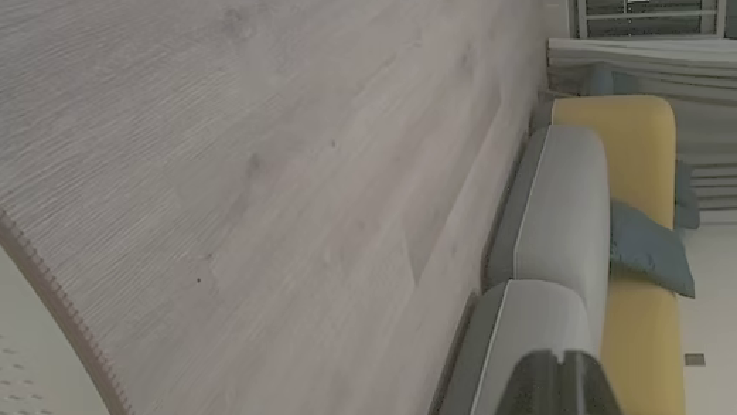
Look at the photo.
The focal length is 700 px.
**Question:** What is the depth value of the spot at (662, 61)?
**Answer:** Along the camera's viewing axis, the spot at (662, 61) is 3868 millimetres out.

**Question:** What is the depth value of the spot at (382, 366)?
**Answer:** Along the camera's viewing axis, the spot at (382, 366) is 1401 millimetres out.

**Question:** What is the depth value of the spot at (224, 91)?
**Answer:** Along the camera's viewing axis, the spot at (224, 91) is 952 millimetres out.

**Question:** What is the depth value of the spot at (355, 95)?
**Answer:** Along the camera's viewing axis, the spot at (355, 95) is 1339 millimetres out.

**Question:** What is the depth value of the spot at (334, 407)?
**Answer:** Along the camera's viewing axis, the spot at (334, 407) is 1183 millimetres out.

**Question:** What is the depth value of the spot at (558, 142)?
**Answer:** Along the camera's viewing axis, the spot at (558, 142) is 2883 millimetres out.

